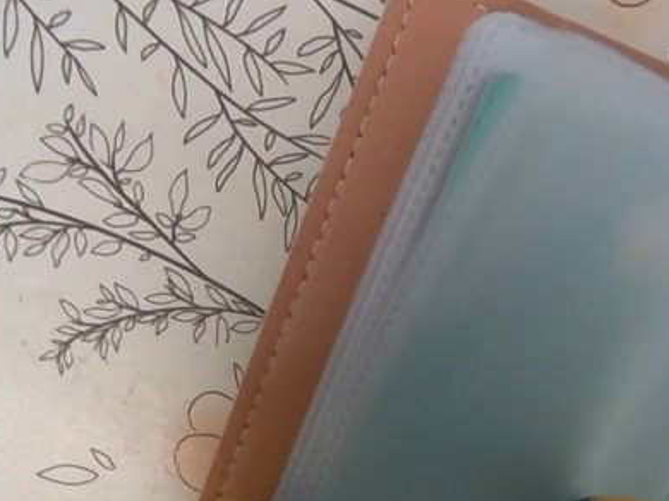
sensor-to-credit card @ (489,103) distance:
9 centimeters
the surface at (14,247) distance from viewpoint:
11 centimeters
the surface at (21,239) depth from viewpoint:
11 centimeters
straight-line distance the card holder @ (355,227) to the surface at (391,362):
2 centimeters
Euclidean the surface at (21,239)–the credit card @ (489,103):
7 centimeters
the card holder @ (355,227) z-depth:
10 centimeters
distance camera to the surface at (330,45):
10 centimeters
